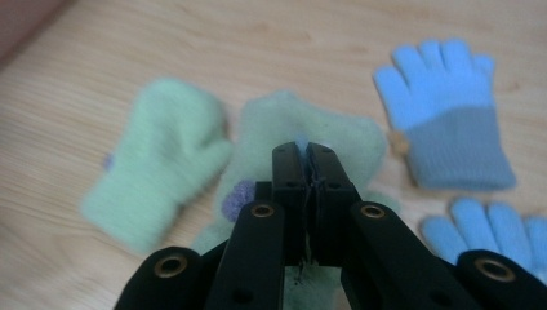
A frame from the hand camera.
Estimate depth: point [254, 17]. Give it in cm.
about 26.4 centimetres

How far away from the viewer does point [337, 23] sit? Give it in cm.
about 25.4 centimetres

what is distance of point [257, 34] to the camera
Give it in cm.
about 25.3 centimetres

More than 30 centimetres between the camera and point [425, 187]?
no

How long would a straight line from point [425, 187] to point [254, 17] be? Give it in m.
about 0.208 metres

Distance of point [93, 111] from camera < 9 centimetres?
no

